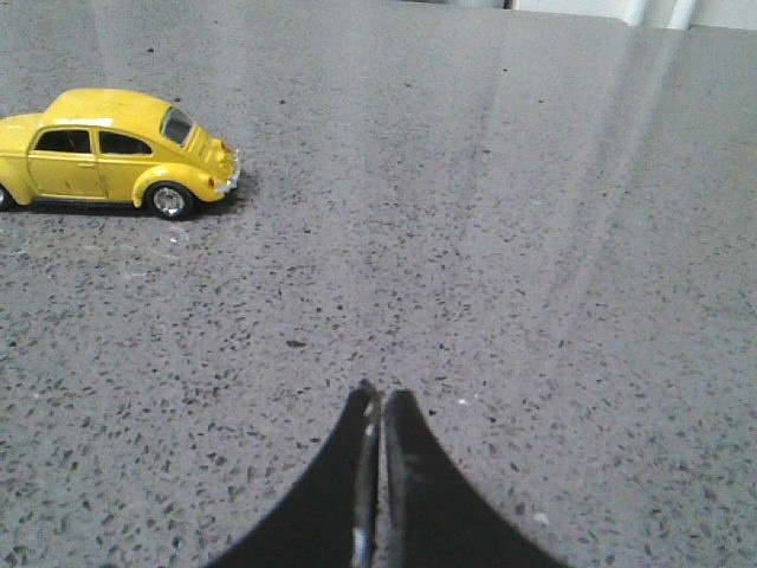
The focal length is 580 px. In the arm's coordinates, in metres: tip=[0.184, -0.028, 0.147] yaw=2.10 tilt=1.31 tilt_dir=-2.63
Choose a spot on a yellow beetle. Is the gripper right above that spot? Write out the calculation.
Yellow beetle: pixel (103, 144)
Where the gripper would land: (377, 533)
Error right in the image ≈ -0.105 m
Error up in the image ≈ 0.134 m
Image right, in the arm's axes = (cos(yaw), sin(yaw)) = (cos(2.10), sin(2.10)) = (-0.505, 0.863)
Image up, in the arm's axes = (-sin(yaw), cos(yaw)) = (-0.863, -0.505)
Move = error right * image right + error up * image up = -0.105 * (-0.505, 0.863) + 0.134 * (-0.863, -0.505) = (-0.063, -0.158) m
Target = tip + move = (0.184, -0.028) + (-0.063, -0.158) = (0.121, -0.186) m
Length of the move = sqrt((-0.063)^2 + (-0.158)^2) = 0.170 m
Lined up (within 0.02 m)? 0.170 >= 0.02, so no
